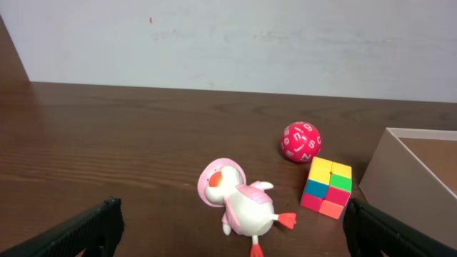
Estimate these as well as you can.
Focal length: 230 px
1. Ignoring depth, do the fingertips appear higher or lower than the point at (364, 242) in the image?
Higher
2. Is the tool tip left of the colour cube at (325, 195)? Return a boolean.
True
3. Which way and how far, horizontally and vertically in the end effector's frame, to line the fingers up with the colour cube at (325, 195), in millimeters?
Right 115 millimeters; down 122 millimeters
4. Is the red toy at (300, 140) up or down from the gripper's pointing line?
Down
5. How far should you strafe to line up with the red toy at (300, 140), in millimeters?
Right 105 millimeters
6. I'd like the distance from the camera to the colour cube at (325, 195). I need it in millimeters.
278 millimeters
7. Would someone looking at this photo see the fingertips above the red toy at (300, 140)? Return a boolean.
False
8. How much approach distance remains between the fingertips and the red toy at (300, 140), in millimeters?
232 millimeters
